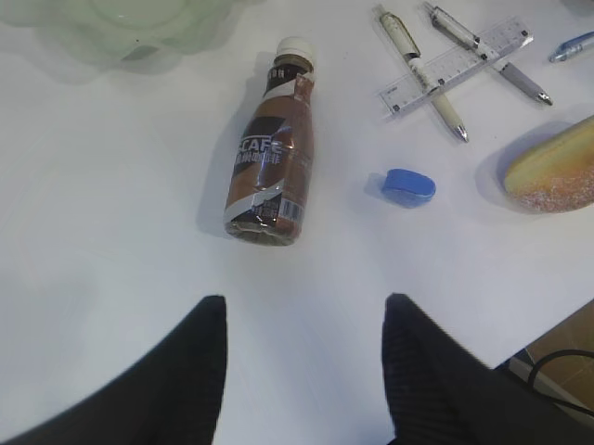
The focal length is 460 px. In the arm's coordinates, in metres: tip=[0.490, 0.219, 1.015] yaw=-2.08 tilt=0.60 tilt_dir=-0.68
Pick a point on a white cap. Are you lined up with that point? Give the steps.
White cap: pixel (291, 45)
Going straight down, the gripper lands at: (265, 316)
Error right in the image ≈ 0.015 m
Error up in the image ≈ 0.212 m
Image right, in the arm's axes = (cos(yaw), sin(yaw)) = (cos(-2.08), sin(-2.08)) = (-0.487, -0.873)
Image up, in the arm's axes = (-sin(yaw), cos(yaw)) = (0.873, -0.487)
Move = error right × image right + error up × image up = 0.015 × (-0.487, -0.873) + 0.212 × (0.873, -0.487) = (0.178, -0.116) m
Goal = tip + move = (0.490, 0.219) + (0.178, -0.116) = (0.668, 0.103) m
Distance to move = √(0.178² + (-0.116)²) = 0.212 m
Lined up (within 0.02 m)? 0.212 ≥ 0.02, so no
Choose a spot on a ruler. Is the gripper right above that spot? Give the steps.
Ruler: pixel (457, 65)
Going straight down, the gripper lands at: (265, 316)
Error right in the image ≈ 0.167 m
Error up in the image ≈ 0.222 m
Image right, in the arm's axes = (cos(yaw), sin(yaw)) = (cos(-2.08), sin(-2.08)) = (-0.487, -0.873)
Image up, in the arm's axes = (-sin(yaw), cos(yaw)) = (0.873, -0.487)
Move = error right × image right + error up × image up = 0.167 × (-0.487, -0.873) + 0.222 × (0.873, -0.487) = (0.112, -0.254) m
Goal = tip + move = (0.490, 0.219) + (0.112, -0.254) = (0.602, -0.035) m
Distance to move = √(0.112² + (-0.254)²) = 0.278 m
Lined up (within 0.02 m)? 0.278 ≥ 0.02, so no
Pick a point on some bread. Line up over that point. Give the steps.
Bread: pixel (549, 178)
Going straight down, the gripper lands at: (265, 316)
Error right in the image ≈ 0.215 m
Error up in the image ≈ 0.107 m
Image right, in the arm's axes = (cos(yaw), sin(yaw)) = (cos(-2.08), sin(-2.08)) = (-0.487, -0.873)
Image up, in the arm's axes = (-sin(yaw), cos(yaw)) = (0.873, -0.487)
Move = error right × image right + error up × image up = 0.215 × (-0.487, -0.873) + 0.107 × (0.873, -0.487) = (-0.011, -0.240) m
Goal = tip + move = (0.490, 0.219) + (-0.011, -0.240) = (0.479, -0.021) m
Distance to move = √((-0.011)² + (-0.240)²) = 0.240 m
Lined up already (within 0.02 m)? 0.240 ≥ 0.02, so no
